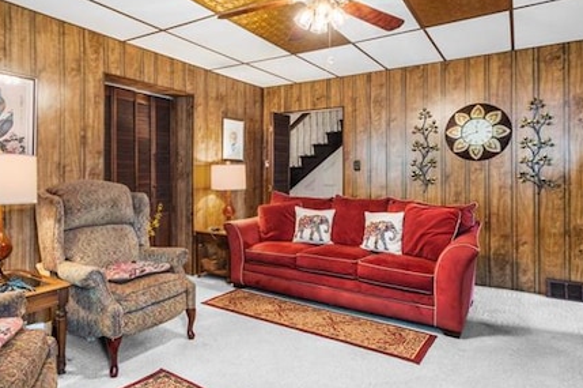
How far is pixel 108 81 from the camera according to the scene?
3806mm

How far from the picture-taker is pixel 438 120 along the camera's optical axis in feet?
15.9

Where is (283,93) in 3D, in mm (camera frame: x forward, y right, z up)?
(5808, -142, 1477)

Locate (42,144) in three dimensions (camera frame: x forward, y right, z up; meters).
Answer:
(3.10, -2.08, 0.41)

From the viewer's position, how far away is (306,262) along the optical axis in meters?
3.82

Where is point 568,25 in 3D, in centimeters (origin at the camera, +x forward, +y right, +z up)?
(374, 242, 149)

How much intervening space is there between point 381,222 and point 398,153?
4.82 ft

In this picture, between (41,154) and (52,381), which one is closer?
(52,381)

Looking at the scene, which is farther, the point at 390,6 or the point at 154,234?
the point at 154,234

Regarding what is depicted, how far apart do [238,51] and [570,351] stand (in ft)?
12.4

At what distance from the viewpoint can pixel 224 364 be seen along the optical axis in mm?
2548

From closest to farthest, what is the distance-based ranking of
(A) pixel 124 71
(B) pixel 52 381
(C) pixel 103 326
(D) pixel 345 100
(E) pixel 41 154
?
(B) pixel 52 381 < (C) pixel 103 326 < (E) pixel 41 154 < (A) pixel 124 71 < (D) pixel 345 100

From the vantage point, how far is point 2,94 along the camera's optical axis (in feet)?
9.19

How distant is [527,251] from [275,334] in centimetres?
300

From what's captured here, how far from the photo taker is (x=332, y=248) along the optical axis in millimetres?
4004

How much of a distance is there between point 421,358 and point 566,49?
351 cm

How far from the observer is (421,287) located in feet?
10.6

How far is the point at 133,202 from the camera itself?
338 cm

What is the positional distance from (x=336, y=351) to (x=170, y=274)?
1.32 metres

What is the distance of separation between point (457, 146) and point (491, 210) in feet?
2.62

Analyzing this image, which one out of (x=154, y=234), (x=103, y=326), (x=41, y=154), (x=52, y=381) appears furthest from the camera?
(x=154, y=234)

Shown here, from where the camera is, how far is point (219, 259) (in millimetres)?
4619

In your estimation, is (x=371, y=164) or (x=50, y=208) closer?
(x=50, y=208)
